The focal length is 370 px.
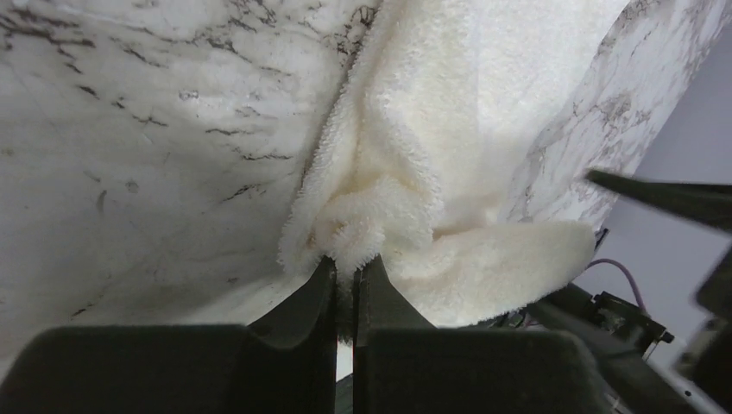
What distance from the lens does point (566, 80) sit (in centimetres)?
20.6

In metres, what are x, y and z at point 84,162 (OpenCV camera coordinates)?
(-0.064, -0.011, 0.083)

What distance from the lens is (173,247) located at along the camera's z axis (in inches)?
4.31

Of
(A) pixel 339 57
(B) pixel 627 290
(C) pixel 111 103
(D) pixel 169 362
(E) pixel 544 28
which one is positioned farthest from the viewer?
(B) pixel 627 290

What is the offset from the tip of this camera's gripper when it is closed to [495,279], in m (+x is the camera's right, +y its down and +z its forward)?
(0.065, 0.012, 0.021)

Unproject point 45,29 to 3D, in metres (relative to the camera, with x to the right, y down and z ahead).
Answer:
(-0.060, -0.034, 0.069)

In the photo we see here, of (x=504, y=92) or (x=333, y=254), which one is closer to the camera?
(x=333, y=254)

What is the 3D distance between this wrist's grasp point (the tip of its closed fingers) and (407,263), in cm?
2.3

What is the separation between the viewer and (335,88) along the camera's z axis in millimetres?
121

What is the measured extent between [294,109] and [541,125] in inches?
6.21

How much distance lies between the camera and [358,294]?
0.097 meters

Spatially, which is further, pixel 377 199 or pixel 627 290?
pixel 627 290

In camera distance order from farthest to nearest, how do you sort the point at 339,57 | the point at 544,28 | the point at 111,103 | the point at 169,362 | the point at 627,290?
the point at 627,290
the point at 544,28
the point at 339,57
the point at 111,103
the point at 169,362

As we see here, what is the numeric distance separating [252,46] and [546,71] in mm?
152

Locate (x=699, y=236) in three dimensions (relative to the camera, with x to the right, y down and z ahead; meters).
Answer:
(0.565, 0.043, 0.633)

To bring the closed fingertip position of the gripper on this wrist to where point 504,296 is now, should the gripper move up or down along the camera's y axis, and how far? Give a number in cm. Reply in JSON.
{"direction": "down", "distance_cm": 2.0}

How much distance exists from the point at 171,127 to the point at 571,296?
521 mm

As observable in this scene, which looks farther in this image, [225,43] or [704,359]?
[704,359]

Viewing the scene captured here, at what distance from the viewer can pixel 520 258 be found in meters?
0.177

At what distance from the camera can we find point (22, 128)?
2.89 inches

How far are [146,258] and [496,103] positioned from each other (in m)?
0.153

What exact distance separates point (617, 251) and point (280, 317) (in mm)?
822

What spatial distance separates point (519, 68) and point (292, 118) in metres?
0.114

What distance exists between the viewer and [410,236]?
0.451ft

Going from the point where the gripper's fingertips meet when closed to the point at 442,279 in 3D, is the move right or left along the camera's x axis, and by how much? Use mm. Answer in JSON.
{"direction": "right", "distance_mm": 39}

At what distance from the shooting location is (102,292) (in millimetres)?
101

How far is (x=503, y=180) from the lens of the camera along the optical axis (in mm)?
216
